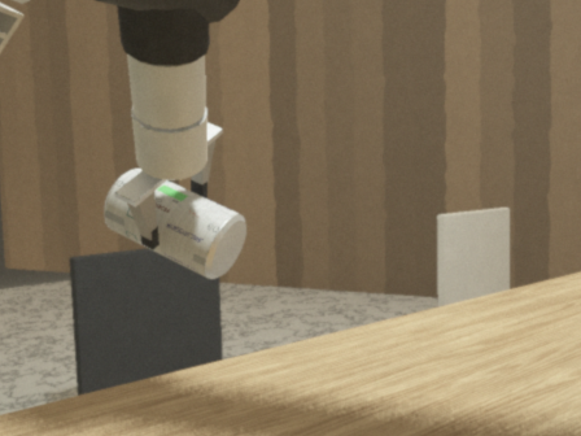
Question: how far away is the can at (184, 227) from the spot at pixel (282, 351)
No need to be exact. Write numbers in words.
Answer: fourteen centimetres

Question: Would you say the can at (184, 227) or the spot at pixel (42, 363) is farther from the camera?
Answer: the spot at pixel (42, 363)

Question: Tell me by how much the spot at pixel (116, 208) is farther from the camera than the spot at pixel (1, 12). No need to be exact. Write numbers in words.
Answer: twenty-three centimetres

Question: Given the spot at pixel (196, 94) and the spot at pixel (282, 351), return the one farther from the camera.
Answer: the spot at pixel (282, 351)

